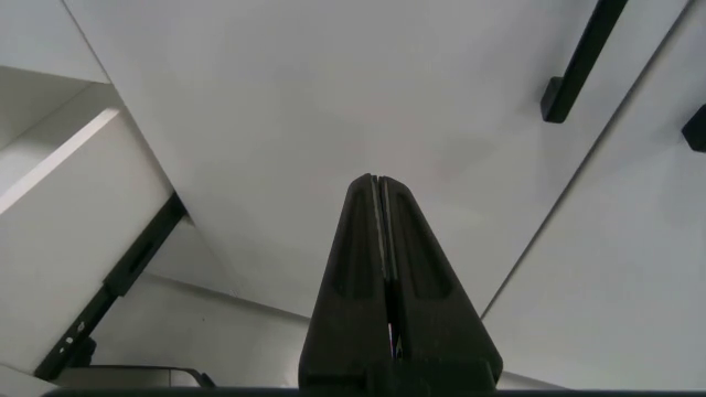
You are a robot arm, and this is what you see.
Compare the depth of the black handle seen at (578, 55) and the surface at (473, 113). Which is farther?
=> the surface at (473, 113)
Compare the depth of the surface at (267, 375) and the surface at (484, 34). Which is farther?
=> the surface at (267, 375)
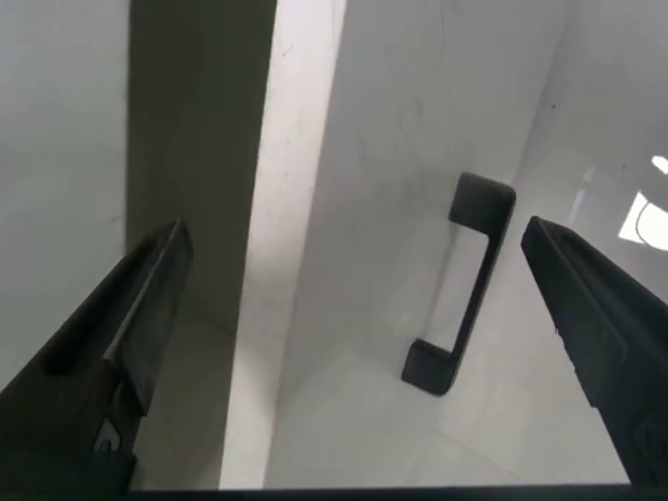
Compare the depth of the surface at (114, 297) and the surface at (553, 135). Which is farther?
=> the surface at (553, 135)
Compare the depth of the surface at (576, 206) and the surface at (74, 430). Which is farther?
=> the surface at (576, 206)
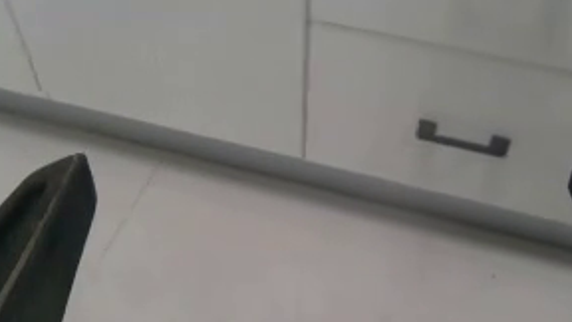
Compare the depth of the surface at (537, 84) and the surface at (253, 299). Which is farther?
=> the surface at (253, 299)
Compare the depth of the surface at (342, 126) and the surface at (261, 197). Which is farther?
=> the surface at (261, 197)
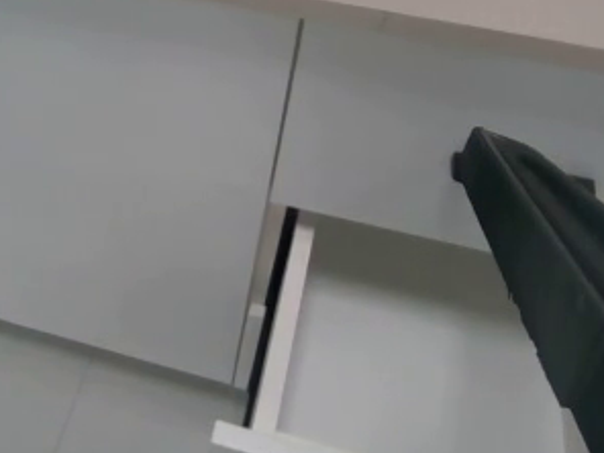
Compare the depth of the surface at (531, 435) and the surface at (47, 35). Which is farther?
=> the surface at (531, 435)
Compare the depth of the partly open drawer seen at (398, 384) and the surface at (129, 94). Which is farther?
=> the partly open drawer seen at (398, 384)
